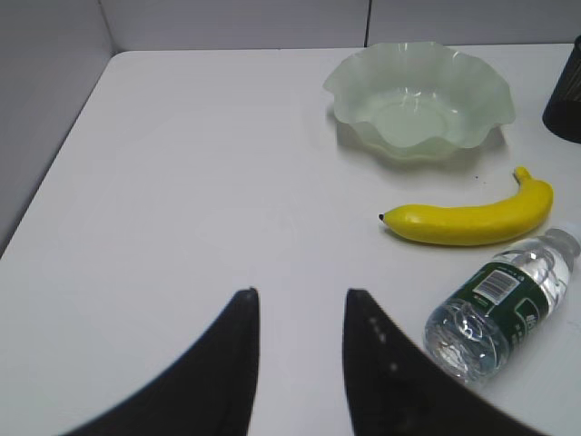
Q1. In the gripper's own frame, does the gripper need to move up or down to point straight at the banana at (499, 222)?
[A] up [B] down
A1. [B] down

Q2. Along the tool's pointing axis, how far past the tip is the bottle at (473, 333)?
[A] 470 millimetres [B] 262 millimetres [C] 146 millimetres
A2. [C] 146 millimetres

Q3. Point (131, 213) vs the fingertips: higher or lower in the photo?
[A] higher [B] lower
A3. [A] higher

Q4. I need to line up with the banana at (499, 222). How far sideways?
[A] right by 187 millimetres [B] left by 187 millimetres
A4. [A] right by 187 millimetres

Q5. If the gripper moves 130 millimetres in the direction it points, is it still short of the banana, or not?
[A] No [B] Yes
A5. [B] Yes

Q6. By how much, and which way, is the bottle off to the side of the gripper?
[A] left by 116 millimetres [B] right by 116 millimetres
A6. [B] right by 116 millimetres

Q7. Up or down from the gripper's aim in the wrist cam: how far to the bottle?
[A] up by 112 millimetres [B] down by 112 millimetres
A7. [B] down by 112 millimetres

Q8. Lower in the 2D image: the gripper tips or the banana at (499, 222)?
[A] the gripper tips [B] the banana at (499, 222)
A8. [A] the gripper tips

